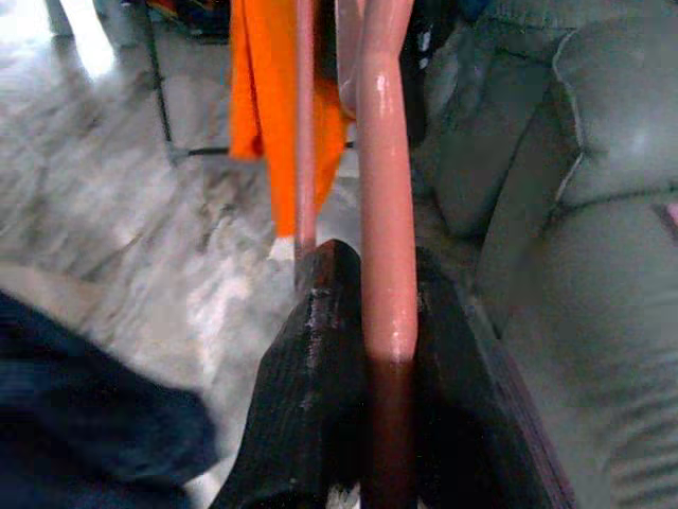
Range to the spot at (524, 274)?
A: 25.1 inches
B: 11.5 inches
A: 25.1 inches
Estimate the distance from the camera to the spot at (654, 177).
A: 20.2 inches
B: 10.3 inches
A: 20.2 inches
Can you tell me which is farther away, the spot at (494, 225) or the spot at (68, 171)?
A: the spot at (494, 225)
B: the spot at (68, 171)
B: the spot at (68, 171)
